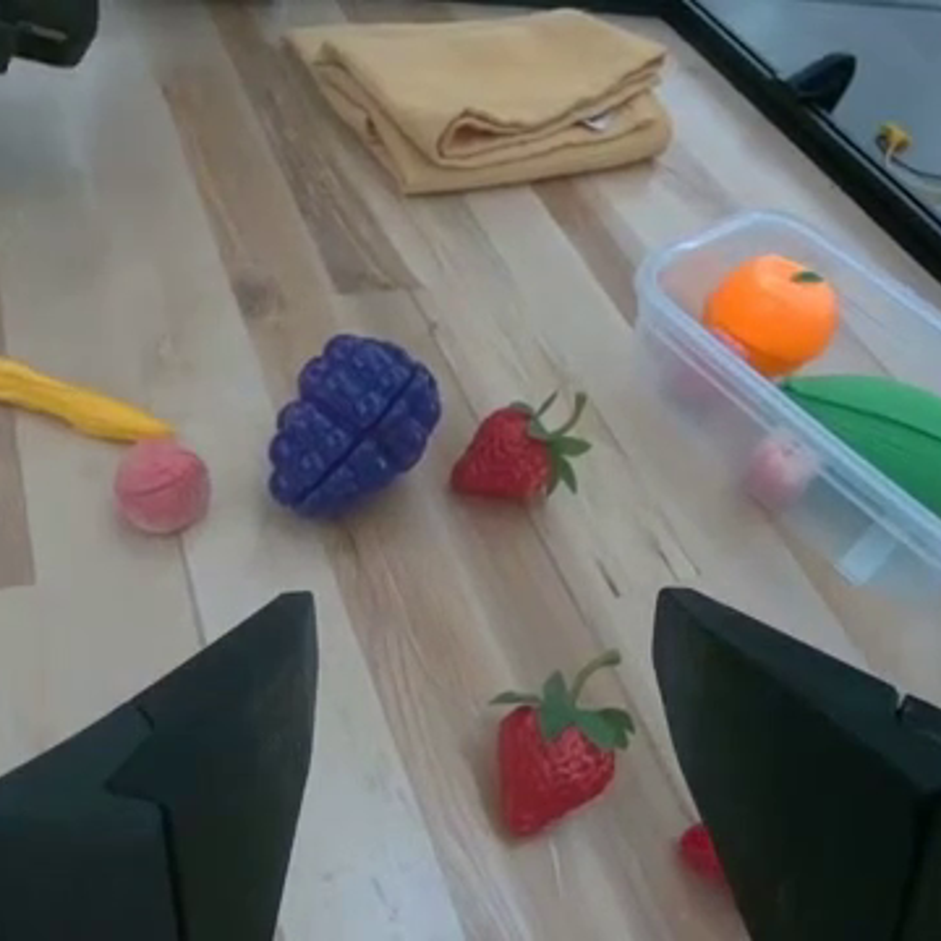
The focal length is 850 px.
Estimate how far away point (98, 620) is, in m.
0.25
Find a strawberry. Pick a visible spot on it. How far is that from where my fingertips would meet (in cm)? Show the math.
Where the fingertips would meet: at (490, 621), depth ≈ 10.9 cm
Strawberry: at (558, 741), depth ≈ 22.5 cm
Ahead = object depth - fingertip depth = 22.5 - 10.9 = 11.6 cm
Right of the fingertips ≈ 2.9 cm
Down from the fingertips ≈ 5.2 cm
Distance = √(ahead² + right² + down²) = √(11.6² + 2.9² + 5.2²) = 13.0 cm
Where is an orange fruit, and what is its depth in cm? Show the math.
Location: (775, 304)
Opposite edges: (732, 273), (820, 351)
Span in pixels = √((820 - 732)² + (351 - 273)²) = 118 px
Actual span ≈ 4.9 cm
Distance = focal length · actual span / span in pixels = 850 · 4.9 / 118 = 35.3 cm
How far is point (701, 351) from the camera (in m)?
0.31
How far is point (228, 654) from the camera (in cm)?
8.6
